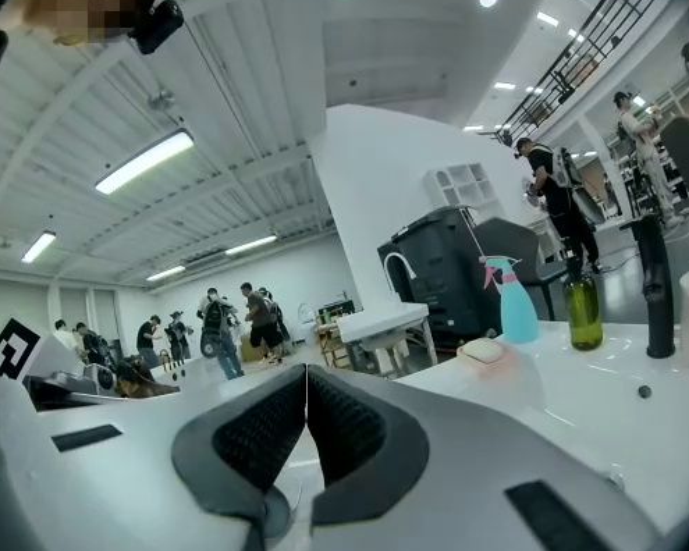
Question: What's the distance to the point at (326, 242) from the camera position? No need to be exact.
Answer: 485 centimeters

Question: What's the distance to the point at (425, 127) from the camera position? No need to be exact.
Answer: 299 centimeters

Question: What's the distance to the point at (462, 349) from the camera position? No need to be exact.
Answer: 44 centimeters

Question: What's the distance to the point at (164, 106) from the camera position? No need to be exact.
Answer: 84 centimeters

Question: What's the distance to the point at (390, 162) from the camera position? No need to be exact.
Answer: 270 centimeters

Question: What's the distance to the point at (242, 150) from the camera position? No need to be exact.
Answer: 202 centimeters

